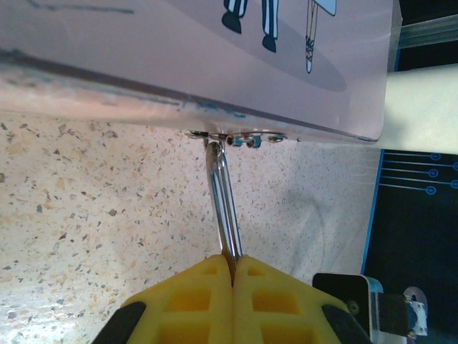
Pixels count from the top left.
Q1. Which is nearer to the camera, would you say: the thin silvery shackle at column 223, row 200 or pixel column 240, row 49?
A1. pixel column 240, row 49

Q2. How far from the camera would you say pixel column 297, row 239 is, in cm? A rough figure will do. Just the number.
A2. 30

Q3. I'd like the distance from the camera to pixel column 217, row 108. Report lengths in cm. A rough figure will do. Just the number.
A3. 6

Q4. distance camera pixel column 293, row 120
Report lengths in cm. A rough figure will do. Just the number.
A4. 9

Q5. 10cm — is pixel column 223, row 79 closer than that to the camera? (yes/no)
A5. Yes.

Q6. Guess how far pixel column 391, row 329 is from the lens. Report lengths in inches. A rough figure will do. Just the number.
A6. 7

